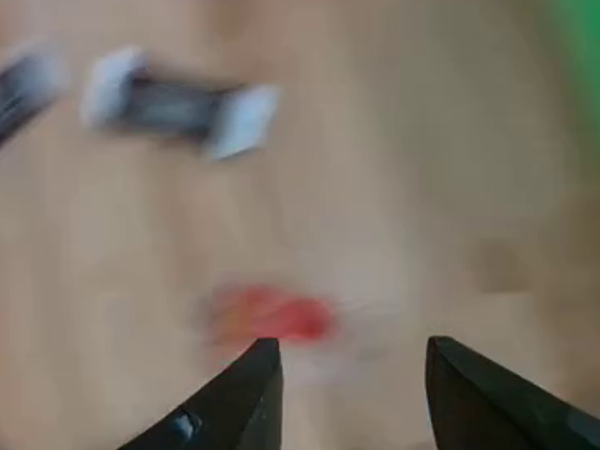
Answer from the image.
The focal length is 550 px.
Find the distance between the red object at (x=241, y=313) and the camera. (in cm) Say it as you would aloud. Twenty-three centimetres
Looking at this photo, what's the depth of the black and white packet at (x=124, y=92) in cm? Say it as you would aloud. Twenty-four centimetres
